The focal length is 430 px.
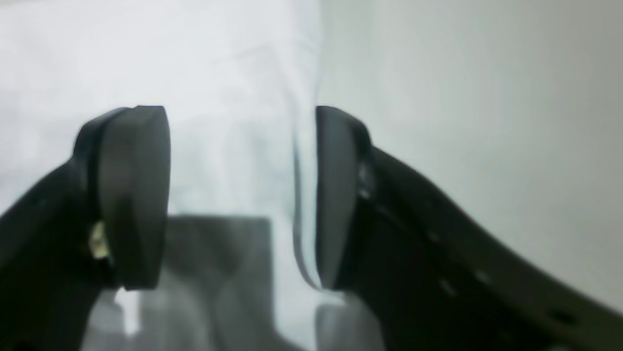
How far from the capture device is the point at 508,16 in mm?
159

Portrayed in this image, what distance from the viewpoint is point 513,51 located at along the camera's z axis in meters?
0.157

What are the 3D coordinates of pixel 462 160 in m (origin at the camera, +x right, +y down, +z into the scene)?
(0.051, -0.005, 0.152)

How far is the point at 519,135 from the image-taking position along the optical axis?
0.505 feet

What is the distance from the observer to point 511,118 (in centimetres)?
15.4

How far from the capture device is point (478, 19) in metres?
0.159

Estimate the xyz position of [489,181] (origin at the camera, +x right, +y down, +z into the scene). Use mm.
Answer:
(59, 2, 152)

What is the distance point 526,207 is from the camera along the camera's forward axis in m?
0.152

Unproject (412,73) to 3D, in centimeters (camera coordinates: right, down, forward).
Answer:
(3.5, -3.7, 15.7)

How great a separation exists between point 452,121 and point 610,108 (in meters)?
0.052

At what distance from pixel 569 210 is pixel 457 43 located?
0.067 metres

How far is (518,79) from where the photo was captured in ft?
0.512

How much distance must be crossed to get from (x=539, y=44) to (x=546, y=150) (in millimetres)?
37

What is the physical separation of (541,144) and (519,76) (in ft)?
0.081

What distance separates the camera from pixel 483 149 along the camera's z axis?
0.153 m

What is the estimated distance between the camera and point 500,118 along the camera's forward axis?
6.07 inches
